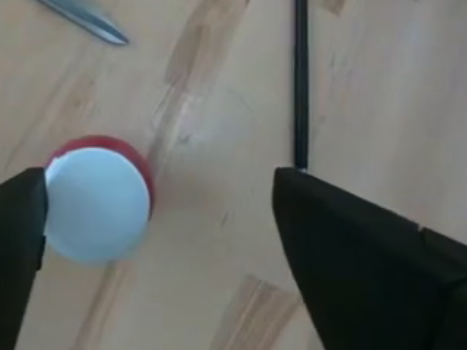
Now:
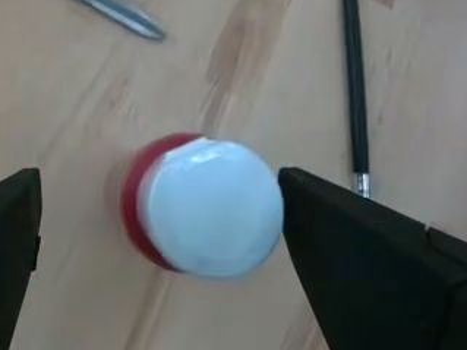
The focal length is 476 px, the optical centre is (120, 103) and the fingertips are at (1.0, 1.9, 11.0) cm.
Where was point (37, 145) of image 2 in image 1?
[9, 142]
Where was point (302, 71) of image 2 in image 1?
[253, 73]
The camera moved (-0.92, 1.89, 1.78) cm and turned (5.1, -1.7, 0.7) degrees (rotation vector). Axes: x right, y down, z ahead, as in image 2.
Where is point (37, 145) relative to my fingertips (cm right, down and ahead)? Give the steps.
In image 1: (9, 142)
Lens distortion: small
Without the rotation = (9, 142) rotated by (-5.1, 1.7, -0.7) degrees = (23, 186)
Disparity in y = 186 - 145 = 41 px
Pixels from centre = 186 - 103 = 83 px
Depth = (focal length × move down - pixels from centre × move ahead) / disparity = (476 × 1.89 - 83 × 1.78) / 41 = (899.64 - 147.74) / 41 = 751.9 / 41 = 18.3 cm
Right of the camera = (x - centre x) × depth / focal length = (37 - 120) × 18.3 / 476 = -3.2 cm
Down from the camera = (y - centre y) × depth / focal length = (145 - 103) × 18.3 / 476 = 1.6 cm
From the fingertips = (right, down, depth) - fingertips = (-3.2, 1.6, 18.3) - (1.0, 1.9, 11.0) = (-4.2, -0.3, 7.3) cm
Between the fingers? no
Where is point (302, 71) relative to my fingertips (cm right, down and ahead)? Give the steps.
In image 1: (253, 73)
Lens distortion: small
Without the rotation = (253, 73) rotated by (-5.1, 1.7, -0.7) degrees = (268, 114)
Disparity in y = 114 - 71 = 43 px
Pixels from centre = 114 - 103 = 11 px
Depth = (focal length × move down - pixels from centre × move ahead) / disparity = (476 × 1.89 - 11 × 1.78) / 43 = (899.64 - 19.58) / 43 = 880.06 / 43 = 20.5 cm
Right of the camera = (x - centre x) × depth / focal length = (302 - 120) × 20.5 / 476 = 7.8 cm
Down from the camera = (y - centre y) × depth / focal length = (71 - 103) × 20.5 / 476 = -1.4 cm
From the fingertips = (right, down, depth) - fingertips = (7.8, -1.4, 20.5) - (1.0, 1.9, 11.0) = (6.8, -3.3, 9.5) cm
Between the fingers? no
